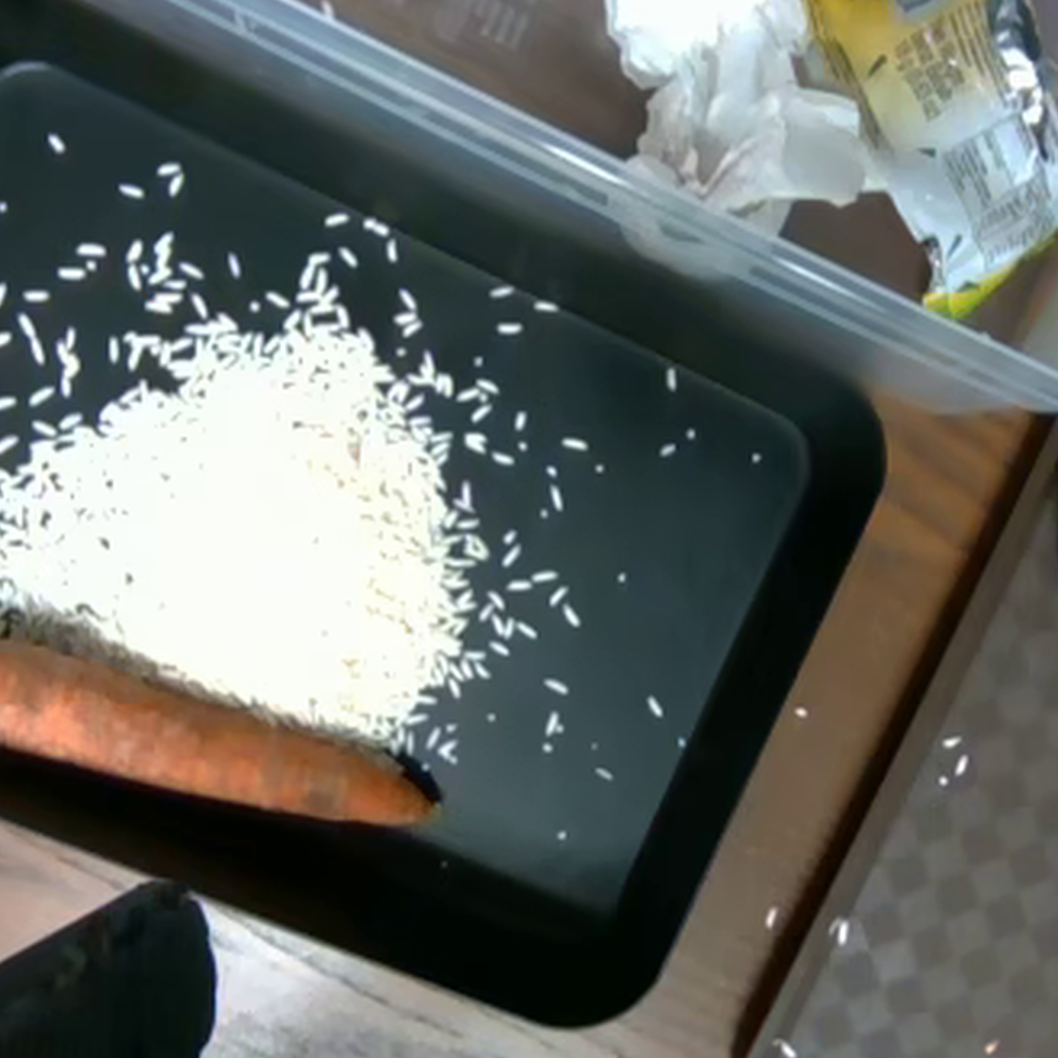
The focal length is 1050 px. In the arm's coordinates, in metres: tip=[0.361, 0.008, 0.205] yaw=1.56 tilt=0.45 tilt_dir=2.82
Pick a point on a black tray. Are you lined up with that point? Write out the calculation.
Black tray: at (516, 911)
Spot straight below the gripper: (562, 660)
Gap right in the picture ≈ -0.013 m
Gap up in the picture ≈ -0.073 m
Picture right, in the arm's axes = (cos(yaw), sin(yaw)) = (cos(1.56), sin(1.56)) = (0.011, 1.000)
Picture up, in the arm's axes = (-sin(yaw), cos(yaw)) = (-1.000, 0.011)
Move = gap right × picture right + gap up × picture up = -0.013 × (0.011, 1.000) + (-0.073) × (-1.000, 0.011) = (0.073, -0.014) m
Target = tip + move = (0.361, 0.008) + (0.073, -0.014) = (0.434, -0.006) m
Length of the move = √(0.073² + (-0.014)²) = 0.074 m
Lined up (within 0.02 m)? 0.074 ≥ 0.02, so no
